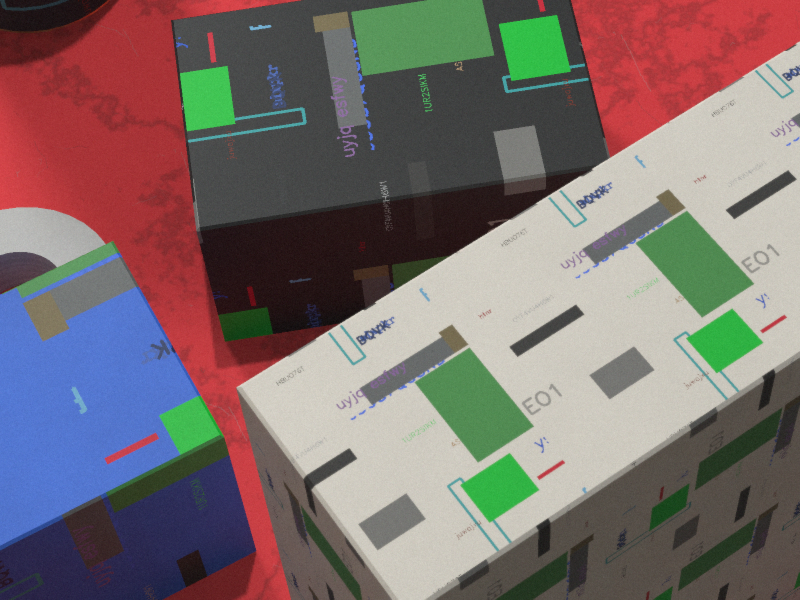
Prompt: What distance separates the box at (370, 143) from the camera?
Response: ~0.588 metres

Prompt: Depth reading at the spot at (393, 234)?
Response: ~0.594 metres

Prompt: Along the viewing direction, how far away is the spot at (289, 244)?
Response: ~0.590 metres

